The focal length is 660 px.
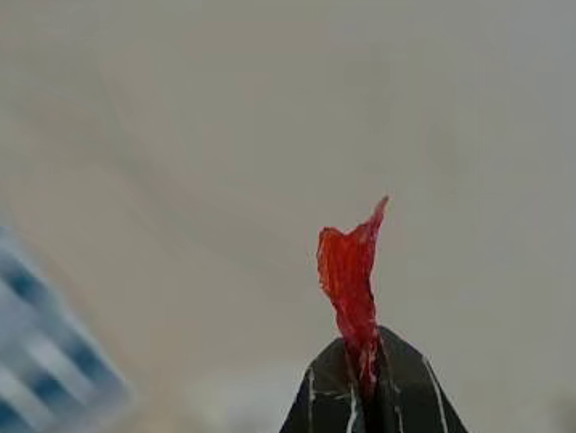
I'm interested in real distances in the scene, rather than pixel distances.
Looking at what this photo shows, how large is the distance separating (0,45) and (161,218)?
16.8cm

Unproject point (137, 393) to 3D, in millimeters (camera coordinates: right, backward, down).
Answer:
(-48, -207, 57)

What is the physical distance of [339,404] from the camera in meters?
0.08

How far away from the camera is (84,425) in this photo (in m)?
0.19

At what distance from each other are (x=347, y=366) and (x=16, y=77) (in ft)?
1.01

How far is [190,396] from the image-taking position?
0.679 ft

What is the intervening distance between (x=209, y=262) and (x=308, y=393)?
0.17 metres

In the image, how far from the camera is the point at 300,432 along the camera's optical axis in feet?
0.26

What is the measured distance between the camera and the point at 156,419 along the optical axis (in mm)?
200

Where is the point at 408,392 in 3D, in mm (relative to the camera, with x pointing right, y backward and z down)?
(16, -83, 23)

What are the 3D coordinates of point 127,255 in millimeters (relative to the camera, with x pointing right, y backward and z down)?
(-62, -255, 16)

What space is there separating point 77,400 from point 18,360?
0.85 inches

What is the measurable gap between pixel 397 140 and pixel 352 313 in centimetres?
24.8

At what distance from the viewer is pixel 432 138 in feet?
1.11

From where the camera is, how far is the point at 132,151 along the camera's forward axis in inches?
12.07

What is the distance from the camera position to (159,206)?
280 millimetres

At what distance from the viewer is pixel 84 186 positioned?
0.935 ft
